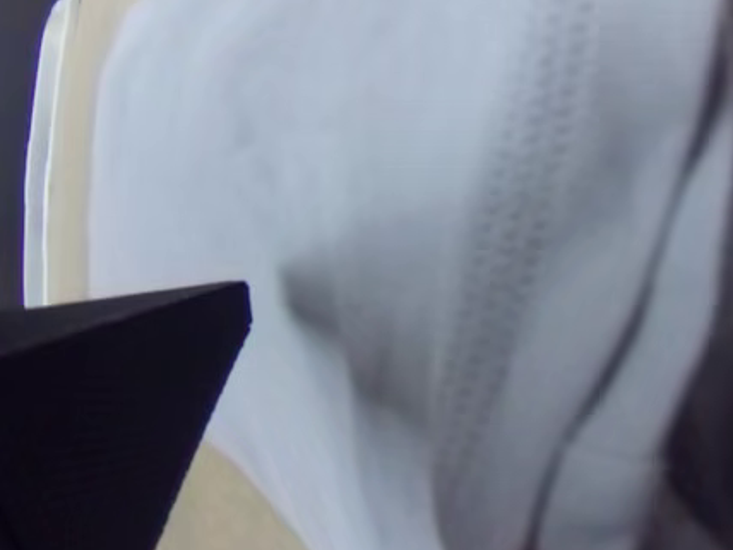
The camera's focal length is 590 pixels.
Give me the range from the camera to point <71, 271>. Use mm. 537 mm.
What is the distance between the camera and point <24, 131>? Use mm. 1370 mm.
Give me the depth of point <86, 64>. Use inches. 19.0 in.
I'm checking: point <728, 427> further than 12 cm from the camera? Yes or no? No.
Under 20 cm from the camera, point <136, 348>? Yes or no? Yes.
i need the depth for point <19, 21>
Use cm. 127.1 cm.
